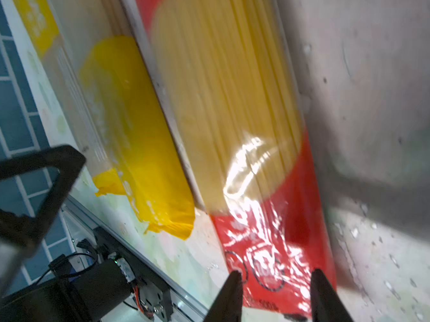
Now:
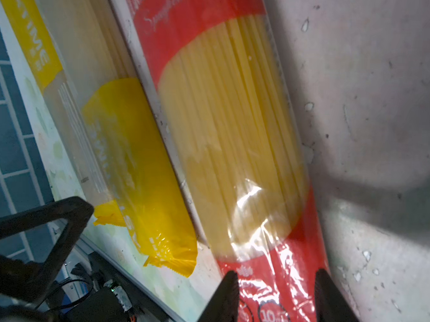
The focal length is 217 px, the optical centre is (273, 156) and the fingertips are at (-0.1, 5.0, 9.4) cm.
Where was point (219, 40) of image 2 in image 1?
out of view
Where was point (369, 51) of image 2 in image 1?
out of view
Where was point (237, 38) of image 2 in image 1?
out of view
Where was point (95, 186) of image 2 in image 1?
[95, 154]
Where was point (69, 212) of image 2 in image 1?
[60, 160]
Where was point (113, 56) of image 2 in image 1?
[107, 12]
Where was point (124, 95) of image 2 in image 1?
[119, 54]
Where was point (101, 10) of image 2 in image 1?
out of view
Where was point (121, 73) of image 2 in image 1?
[116, 31]
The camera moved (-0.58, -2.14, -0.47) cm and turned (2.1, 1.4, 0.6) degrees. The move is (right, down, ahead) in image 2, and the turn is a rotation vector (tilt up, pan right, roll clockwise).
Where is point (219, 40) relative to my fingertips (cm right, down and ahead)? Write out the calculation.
In image 1: out of view, so can't triangulate
Estimated depth ≈ 9.1 cm
Right of the camera ≈ -2.3 cm
Down from the camera ≈ -4.6 cm
Offset = (right, down, depth) - fingertips = (-2.3, -4.6, 9.1) - (-0.1, 5.0, 9.4) = (-2.2, -9.6, -0.3) cm
Between the fingers? no
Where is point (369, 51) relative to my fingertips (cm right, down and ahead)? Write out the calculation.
In image 1: out of view, so can't triangulate
Estimated depth ≈ 9.4 cm
Right of the camera ≈ 4.2 cm
Down from the camera ≈ -4.3 cm
Offset = (right, down, depth) - fingertips = (4.2, -4.3, 9.4) - (-0.1, 5.0, 9.4) = (4.3, -9.3, 0.0) cm
Between the fingers? no
